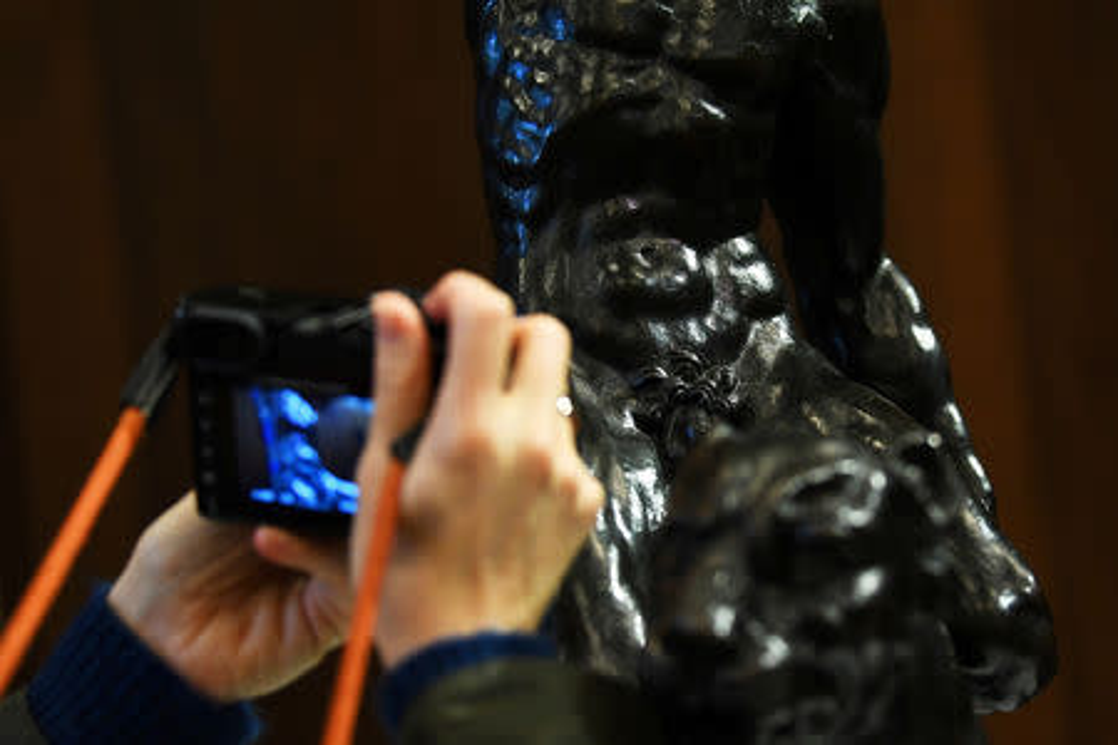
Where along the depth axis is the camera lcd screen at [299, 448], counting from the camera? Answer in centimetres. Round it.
85 centimetres

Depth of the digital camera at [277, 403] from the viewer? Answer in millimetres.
849 millimetres

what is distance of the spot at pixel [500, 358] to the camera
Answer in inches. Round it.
31 inches

